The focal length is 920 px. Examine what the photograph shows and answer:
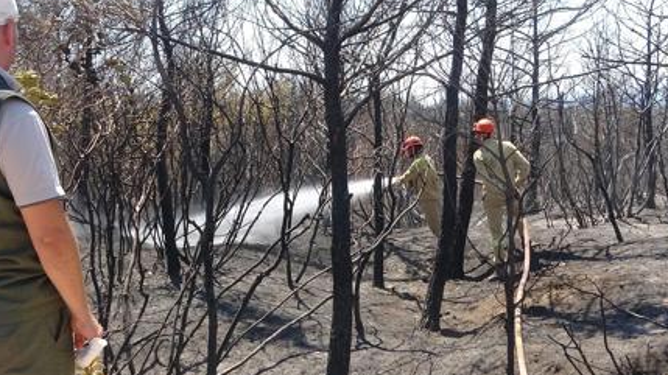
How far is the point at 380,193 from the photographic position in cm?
933

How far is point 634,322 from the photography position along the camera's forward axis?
7.74 meters

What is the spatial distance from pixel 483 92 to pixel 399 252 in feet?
19.3

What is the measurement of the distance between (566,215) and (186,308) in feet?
26.9

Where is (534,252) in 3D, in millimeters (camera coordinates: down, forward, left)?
(772, 10910, -2360)

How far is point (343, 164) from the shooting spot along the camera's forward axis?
17.0 feet

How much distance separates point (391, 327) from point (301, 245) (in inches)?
181

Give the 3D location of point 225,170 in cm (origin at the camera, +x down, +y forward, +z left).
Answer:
(-15, 802, 96)

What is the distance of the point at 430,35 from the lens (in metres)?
5.50

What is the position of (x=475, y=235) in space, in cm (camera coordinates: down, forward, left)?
(73, 1392, -213)

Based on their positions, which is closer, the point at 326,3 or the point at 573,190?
the point at 326,3

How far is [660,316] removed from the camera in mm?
7785

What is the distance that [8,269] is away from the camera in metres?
2.28

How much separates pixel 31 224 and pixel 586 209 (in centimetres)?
1401

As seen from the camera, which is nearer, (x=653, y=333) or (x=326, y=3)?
(x=326, y=3)

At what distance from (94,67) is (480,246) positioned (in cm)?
705

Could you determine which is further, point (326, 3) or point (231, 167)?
point (231, 167)

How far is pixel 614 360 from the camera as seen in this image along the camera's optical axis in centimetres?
645

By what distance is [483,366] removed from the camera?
7.36 metres

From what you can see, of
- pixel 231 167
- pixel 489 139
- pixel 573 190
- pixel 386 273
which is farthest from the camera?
pixel 573 190

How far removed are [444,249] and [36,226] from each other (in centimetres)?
677

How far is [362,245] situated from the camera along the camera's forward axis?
9.44 m

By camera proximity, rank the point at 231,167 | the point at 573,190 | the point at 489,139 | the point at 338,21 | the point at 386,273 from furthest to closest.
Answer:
the point at 573,190 > the point at 386,273 > the point at 489,139 > the point at 231,167 > the point at 338,21
